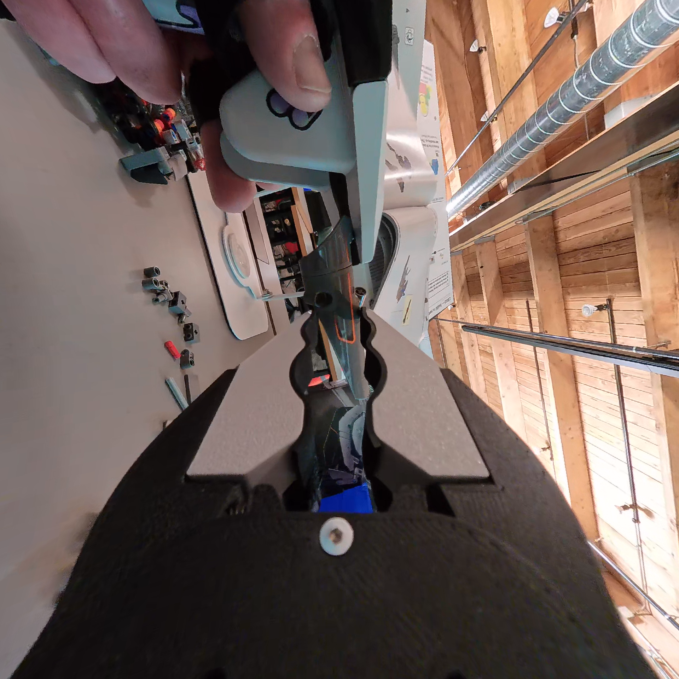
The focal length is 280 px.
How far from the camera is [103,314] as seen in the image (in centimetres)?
16.8

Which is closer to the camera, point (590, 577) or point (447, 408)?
point (590, 577)

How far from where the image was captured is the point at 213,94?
11.9 cm

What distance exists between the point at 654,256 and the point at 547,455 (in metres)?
3.384

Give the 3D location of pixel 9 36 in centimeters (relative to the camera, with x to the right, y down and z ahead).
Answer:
(-17.1, -15.7, 14.8)

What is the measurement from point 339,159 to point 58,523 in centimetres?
19.1

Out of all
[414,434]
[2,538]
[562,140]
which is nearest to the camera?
[414,434]

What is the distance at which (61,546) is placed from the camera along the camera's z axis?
0.120m

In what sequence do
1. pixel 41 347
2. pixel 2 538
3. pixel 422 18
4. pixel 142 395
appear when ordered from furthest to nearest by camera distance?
1. pixel 422 18
2. pixel 142 395
3. pixel 41 347
4. pixel 2 538

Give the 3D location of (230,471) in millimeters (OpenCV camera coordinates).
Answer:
(-24, 29, 64)

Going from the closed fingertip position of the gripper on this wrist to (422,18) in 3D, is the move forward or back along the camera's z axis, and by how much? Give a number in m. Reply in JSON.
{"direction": "forward", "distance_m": 0.228}

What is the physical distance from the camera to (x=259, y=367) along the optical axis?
9.3 centimetres

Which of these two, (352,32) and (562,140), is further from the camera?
(562,140)

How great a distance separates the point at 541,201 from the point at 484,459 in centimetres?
342.2

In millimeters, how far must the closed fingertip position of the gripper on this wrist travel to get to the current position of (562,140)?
4036

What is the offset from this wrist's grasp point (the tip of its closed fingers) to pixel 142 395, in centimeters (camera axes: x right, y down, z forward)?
(-12.7, 5.1, 3.1)

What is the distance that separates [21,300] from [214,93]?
0.405 ft

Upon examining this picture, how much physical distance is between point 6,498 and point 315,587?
13.8 centimetres

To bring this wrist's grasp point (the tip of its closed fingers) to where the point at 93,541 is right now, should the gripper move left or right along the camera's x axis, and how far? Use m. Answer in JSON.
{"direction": "left", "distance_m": 0.045}

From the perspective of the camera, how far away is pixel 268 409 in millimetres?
79

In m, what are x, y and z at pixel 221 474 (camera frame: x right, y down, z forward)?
(-0.026, 0.030, 0.063)

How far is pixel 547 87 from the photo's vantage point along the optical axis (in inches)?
115.13

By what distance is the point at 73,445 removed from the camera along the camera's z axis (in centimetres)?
13.4

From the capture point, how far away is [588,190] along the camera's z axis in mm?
2545

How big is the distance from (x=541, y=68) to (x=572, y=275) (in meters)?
2.161

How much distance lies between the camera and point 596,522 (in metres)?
3.675
